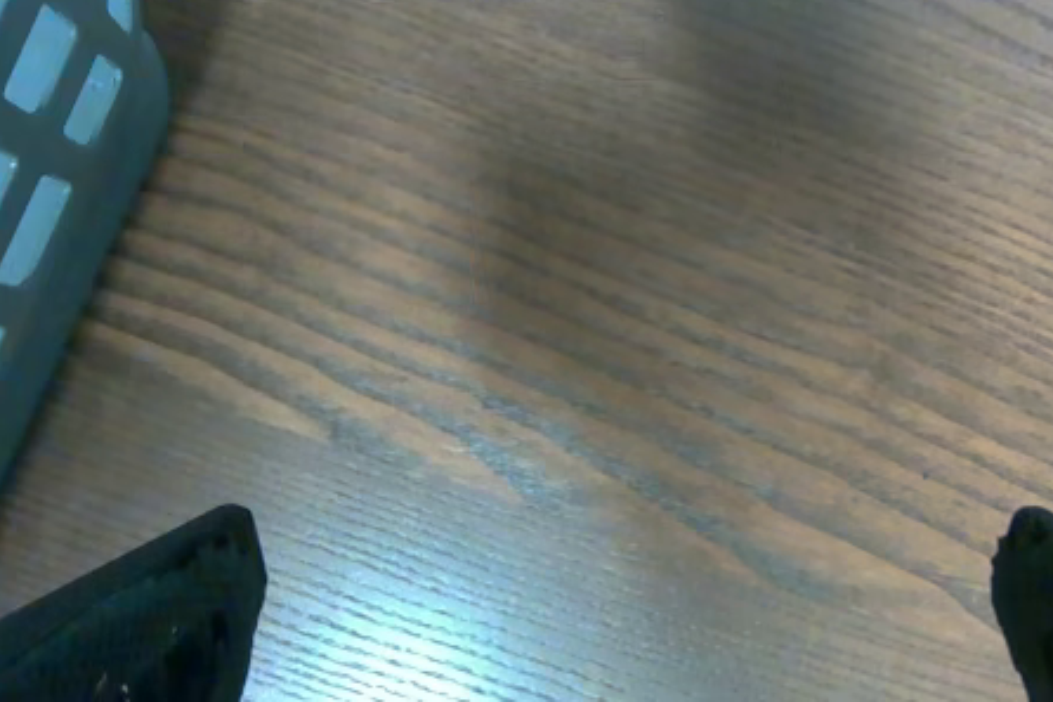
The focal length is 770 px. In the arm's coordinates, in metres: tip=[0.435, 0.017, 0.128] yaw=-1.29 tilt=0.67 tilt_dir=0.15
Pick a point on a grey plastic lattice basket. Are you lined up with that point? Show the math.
Grey plastic lattice basket: pixel (15, 72)
Going straight down, the gripper lands at: (573, 482)
Error right in the picture ≈ -0.120 m
Error up in the picture ≈ 0.086 m
Picture right, in the arm's axes = (cos(yaw), sin(yaw)) = (cos(-1.29), sin(-1.29)) = (0.277, -0.961)
Picture up, in the arm's axes = (-sin(yaw), cos(yaw)) = (0.961, 0.277)
Move = error right · picture right + error up · picture up = -0.120 · (0.277, -0.961) + 0.086 · (0.961, 0.277) = (0.049, 0.139) m
Target = tip + move = (0.435, 0.017) + (0.049, 0.139) = (0.484, 0.156) m
Length of the move = √(0.049² + 0.139²) = 0.147 m
Lined up (within 0.02 m)? 0.147 ≥ 0.02, so no
